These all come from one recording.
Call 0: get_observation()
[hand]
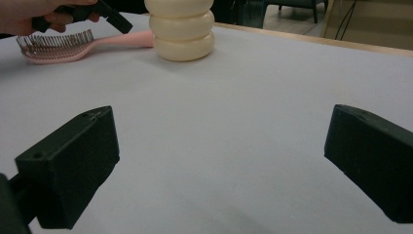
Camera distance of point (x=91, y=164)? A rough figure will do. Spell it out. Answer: Seven centimetres.
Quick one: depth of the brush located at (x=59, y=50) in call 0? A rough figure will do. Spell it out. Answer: Thirty-seven centimetres.
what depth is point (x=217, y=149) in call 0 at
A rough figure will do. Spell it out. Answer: Eighteen centimetres.
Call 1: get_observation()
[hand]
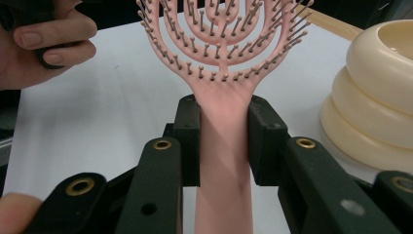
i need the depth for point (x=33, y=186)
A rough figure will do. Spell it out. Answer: Nineteen centimetres.
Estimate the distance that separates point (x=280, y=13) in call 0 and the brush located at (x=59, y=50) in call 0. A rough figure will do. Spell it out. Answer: Three hundred seventy-six centimetres.
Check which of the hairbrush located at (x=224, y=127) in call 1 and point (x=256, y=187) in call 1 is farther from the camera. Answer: Point (x=256, y=187) in call 1.
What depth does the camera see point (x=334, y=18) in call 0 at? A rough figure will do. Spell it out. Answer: One hundred twenty-nine centimetres.
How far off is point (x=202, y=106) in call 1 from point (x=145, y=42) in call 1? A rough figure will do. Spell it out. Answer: Thirty-three centimetres.
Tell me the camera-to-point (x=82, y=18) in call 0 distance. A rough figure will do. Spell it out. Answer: Thirty-five centimetres.
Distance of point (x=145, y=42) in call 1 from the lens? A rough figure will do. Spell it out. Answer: Thirty-seven centimetres.
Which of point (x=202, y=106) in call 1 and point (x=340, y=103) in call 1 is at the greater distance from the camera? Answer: Point (x=340, y=103) in call 1.
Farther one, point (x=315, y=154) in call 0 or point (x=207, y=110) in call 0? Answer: Point (x=207, y=110) in call 0.
